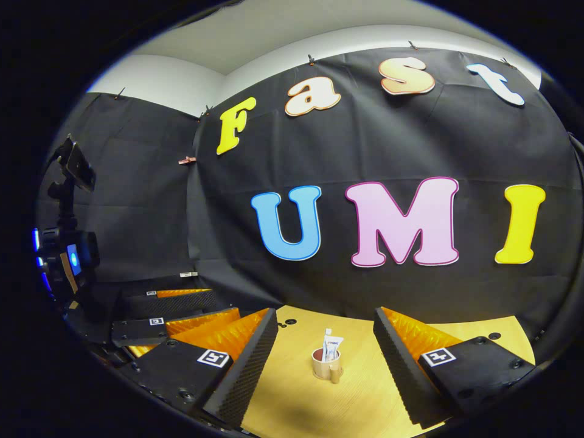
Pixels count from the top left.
which farther point (296, 350) vs point (167, 164): Point (167, 164).
which farther point (221, 140) vs point (265, 132): Point (221, 140).
which farther point (359, 209) vs point (277, 305): Point (277, 305).
measured distance point (277, 305) to point (325, 134): 91.2 centimetres.
point (359, 209) distance from point (167, 164): 95.9 centimetres.
camera range to point (325, 134): 62.3 centimetres.
distance point (221, 140) to point (265, 132): 30.0 centimetres.
